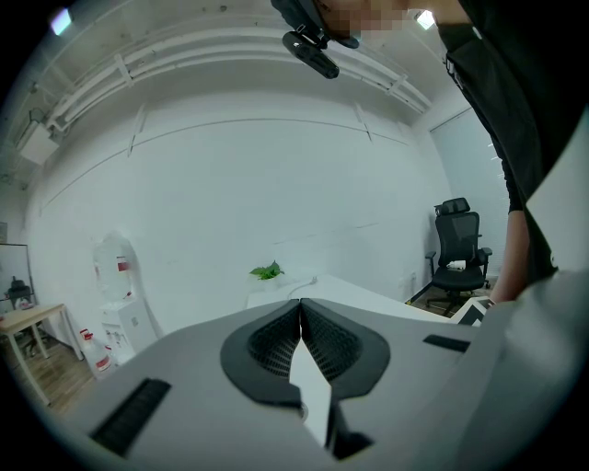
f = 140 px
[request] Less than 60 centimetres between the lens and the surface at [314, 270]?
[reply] No.
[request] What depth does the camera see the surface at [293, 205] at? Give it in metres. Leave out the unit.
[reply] 1.024
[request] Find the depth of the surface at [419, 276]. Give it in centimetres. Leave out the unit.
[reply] 146.8
